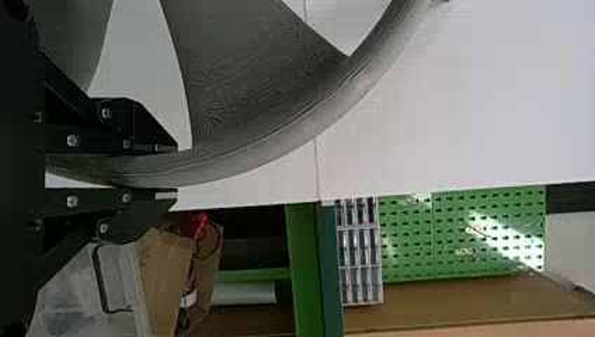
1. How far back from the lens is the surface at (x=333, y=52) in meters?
0.141m.
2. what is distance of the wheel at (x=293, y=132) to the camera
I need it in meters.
0.120m.
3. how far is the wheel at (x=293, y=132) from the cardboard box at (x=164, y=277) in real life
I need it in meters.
0.836m.
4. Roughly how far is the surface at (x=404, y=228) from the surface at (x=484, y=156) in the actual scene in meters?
0.961m.
